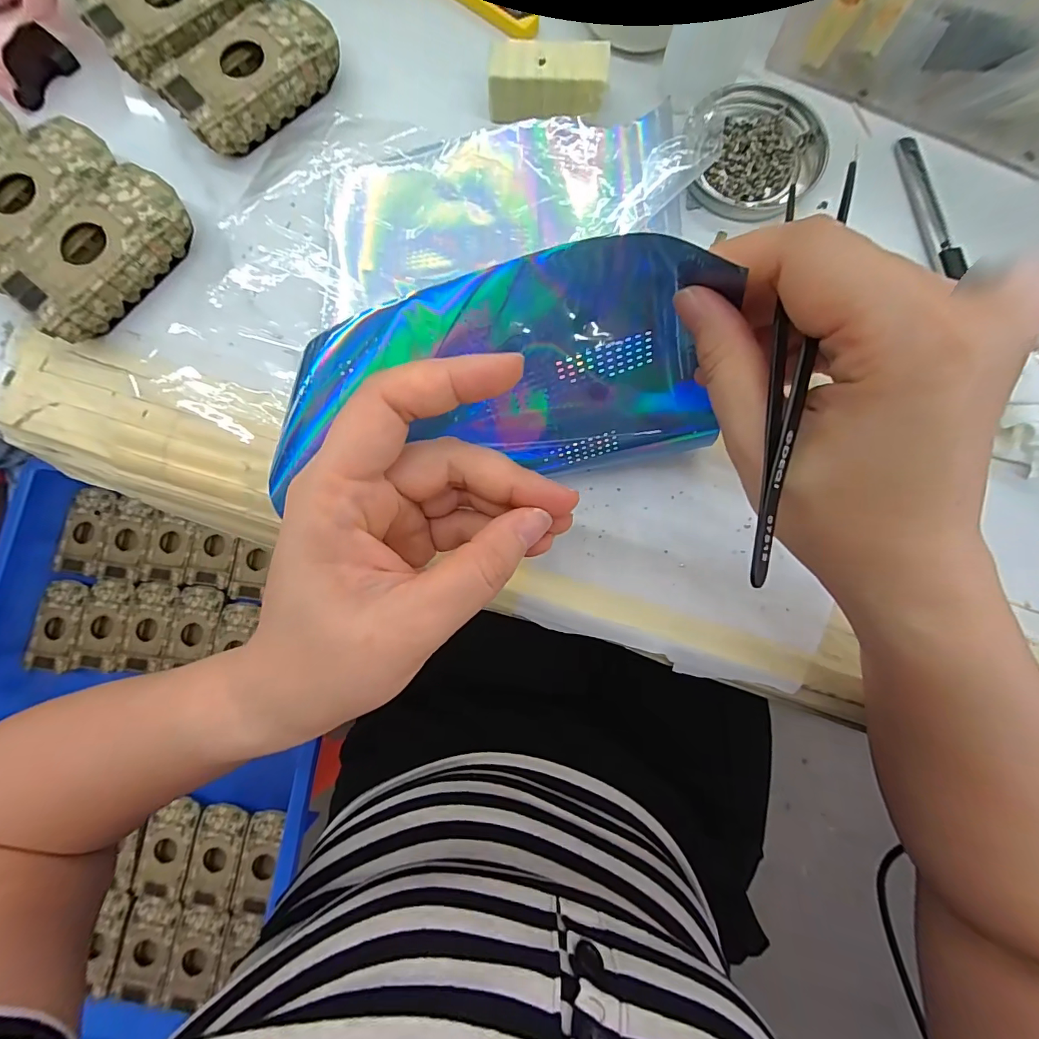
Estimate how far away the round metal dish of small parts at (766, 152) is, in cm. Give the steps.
Opposite edges: (694, 180), (819, 180)
Physical size parallel to the image plane ≈ 7.1 cm
Apparent size = 819 - 694 = 125 px
Focal length ≈ 450 px
Depth = focal length · physical size / apparent size = 450 · 7.1 / 125 = 25.6 cm
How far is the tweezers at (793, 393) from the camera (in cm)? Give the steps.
Opposite edges: (848, 164), (751, 587)
Physical size parallel to the image plane ≈ 12.7 cm
Apparent size = √((848 - 751)² + (587 - 164)²) = 434 px
Depth = focal length · physical size / apparent size = 450 · 12.7 / 434 = 13.2 cm
